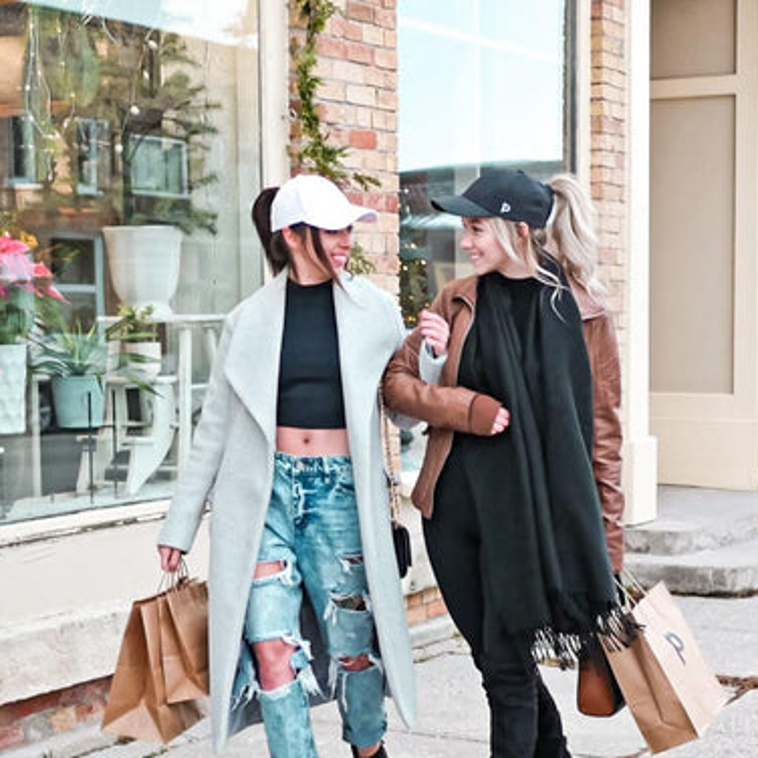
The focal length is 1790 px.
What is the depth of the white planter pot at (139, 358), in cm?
656.2
